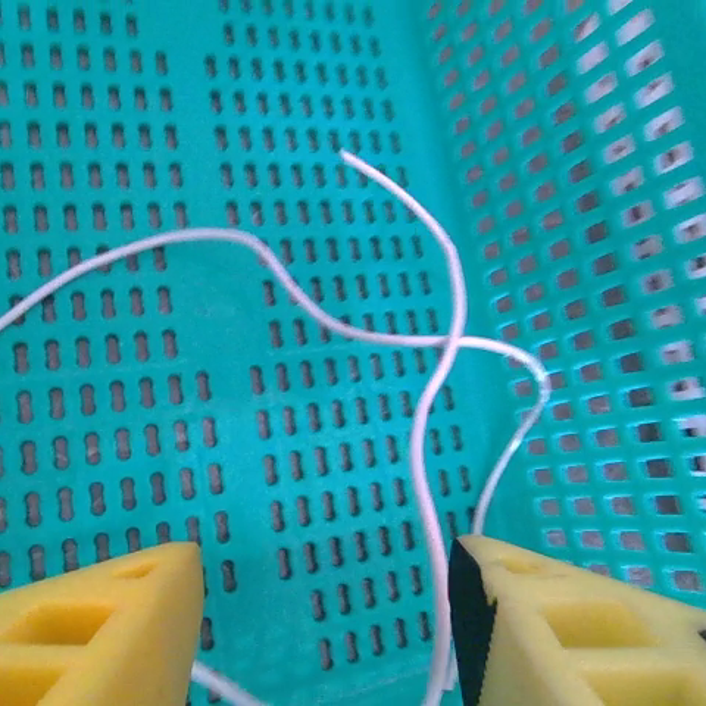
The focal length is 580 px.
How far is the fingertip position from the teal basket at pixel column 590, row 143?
Around 15.8 cm.
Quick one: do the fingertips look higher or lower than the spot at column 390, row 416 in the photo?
Lower.
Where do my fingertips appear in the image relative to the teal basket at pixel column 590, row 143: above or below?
Below.
